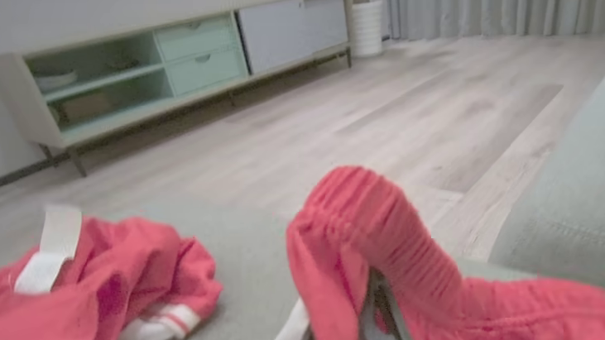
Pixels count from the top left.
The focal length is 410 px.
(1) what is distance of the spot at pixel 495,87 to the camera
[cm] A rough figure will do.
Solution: Approximately 201 centimetres.
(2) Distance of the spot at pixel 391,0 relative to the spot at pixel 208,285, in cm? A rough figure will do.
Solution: Approximately 378 centimetres.
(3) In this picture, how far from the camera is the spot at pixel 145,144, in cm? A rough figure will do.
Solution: Approximately 213 centimetres.
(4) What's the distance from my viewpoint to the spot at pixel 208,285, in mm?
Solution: Approximately 277 millimetres.
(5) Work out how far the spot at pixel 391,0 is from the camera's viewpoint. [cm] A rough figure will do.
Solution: Approximately 366 centimetres.
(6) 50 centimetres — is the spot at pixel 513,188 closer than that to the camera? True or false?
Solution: False.
